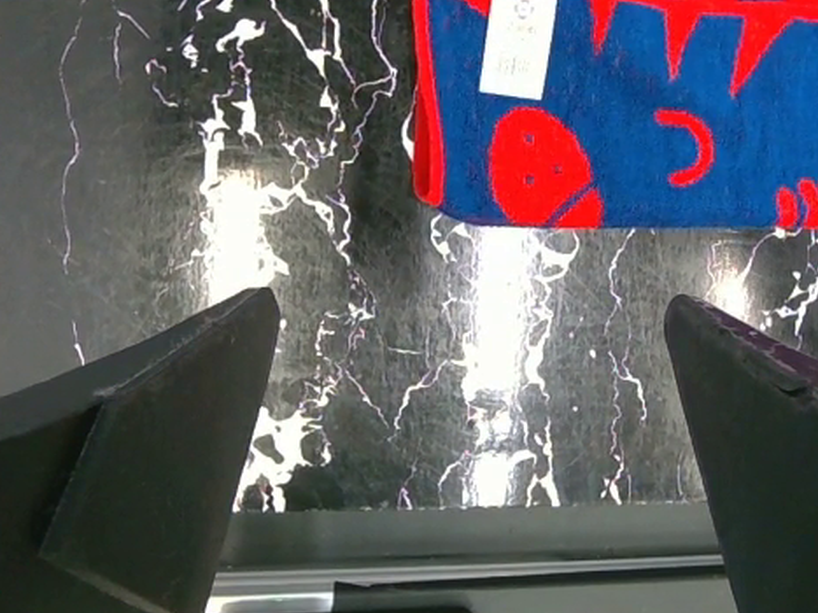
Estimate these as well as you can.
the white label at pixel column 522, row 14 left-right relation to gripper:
right
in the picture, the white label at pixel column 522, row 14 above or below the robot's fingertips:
above
